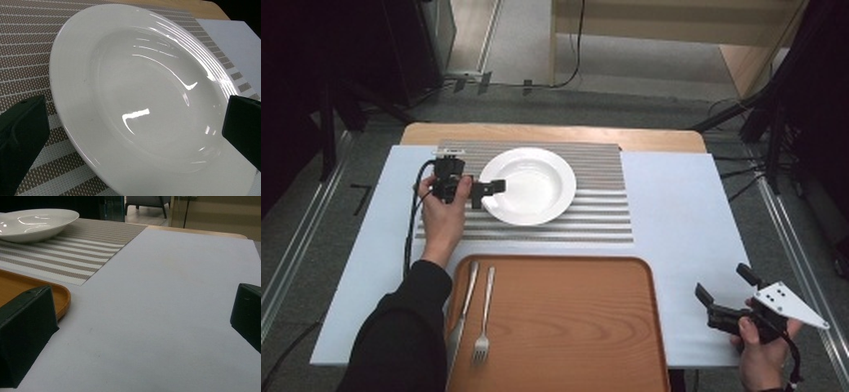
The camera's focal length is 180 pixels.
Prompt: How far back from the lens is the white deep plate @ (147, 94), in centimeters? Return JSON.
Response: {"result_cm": 19.3}

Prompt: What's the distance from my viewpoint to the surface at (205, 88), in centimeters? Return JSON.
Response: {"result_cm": 21.9}

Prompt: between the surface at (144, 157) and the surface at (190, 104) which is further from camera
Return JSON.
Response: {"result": "surface at (190, 104)"}

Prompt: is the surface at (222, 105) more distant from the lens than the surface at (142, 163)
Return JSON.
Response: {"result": true}

